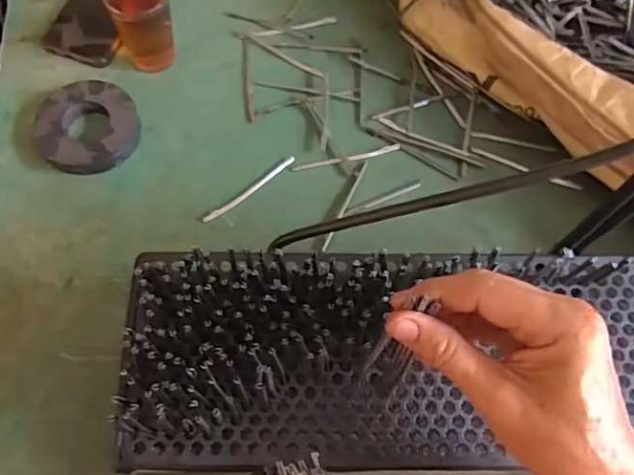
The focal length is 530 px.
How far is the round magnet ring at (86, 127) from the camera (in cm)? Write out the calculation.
Edges: (31, 127), (141, 127)
Physical span: about 10.5 cm
Span in the image = 141 - 31 = 110 px
Distance = focal length * physical span / span in the image = 530 * 10.5 / 110 = 50.6 cm
